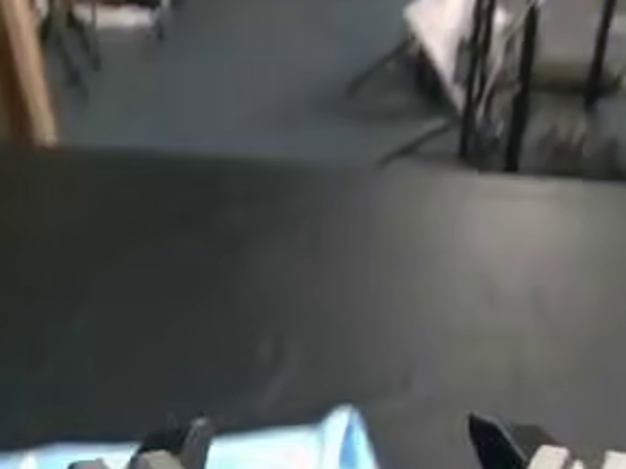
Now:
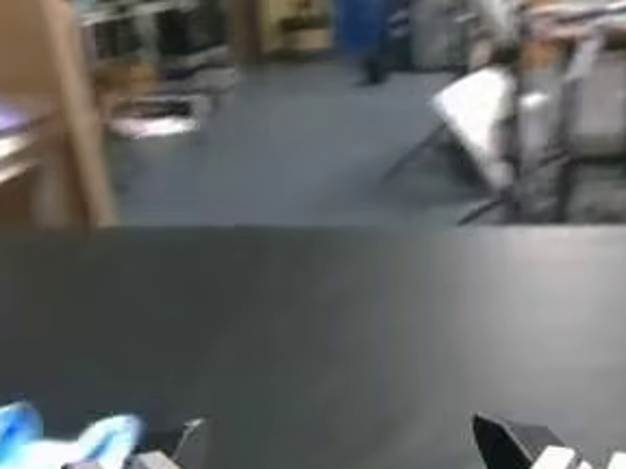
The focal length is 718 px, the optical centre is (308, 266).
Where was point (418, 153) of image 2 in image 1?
[383, 65]
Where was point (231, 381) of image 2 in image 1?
[112, 317]
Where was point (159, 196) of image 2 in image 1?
[114, 93]
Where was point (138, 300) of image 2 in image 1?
[36, 225]
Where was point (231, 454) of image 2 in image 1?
[98, 394]
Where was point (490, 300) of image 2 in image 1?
[381, 249]
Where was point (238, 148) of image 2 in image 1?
[199, 47]
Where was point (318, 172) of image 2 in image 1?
[279, 79]
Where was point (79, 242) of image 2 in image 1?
out of view
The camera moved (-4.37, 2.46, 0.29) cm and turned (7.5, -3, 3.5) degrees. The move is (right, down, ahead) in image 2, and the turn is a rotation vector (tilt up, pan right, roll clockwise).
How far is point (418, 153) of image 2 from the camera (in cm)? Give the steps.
Same point in image 1: (383, 65)
Lens distortion: small
Corrected for the turn = (383, 65) rotated by (-7.5, 3, -3.5) degrees = (409, 157)
Disparity in x = 409 − 418 = -9 px, too small to triangulate
Estimated depth ≈ 371.0 cm
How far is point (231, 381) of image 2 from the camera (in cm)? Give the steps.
Same point in image 1: (112, 317)
Lens distortion: small
Corrected for the turn = (112, 317) rotated by (-7.5, 3, -3.5) degrees = (155, 422)
Disparity in x = 155 − 231 = -76 px
Pixels from centre = 155 − 308 = -153 px
Depth = (focal length × move right − pixels from centre × move ahead) / disparity = (718 × (-4.37) − (-153) × 0.29) / (-76) = (-3137.66 − (-44.37)) / (-76) = -3093.29 / (-76) = 40.7 cm
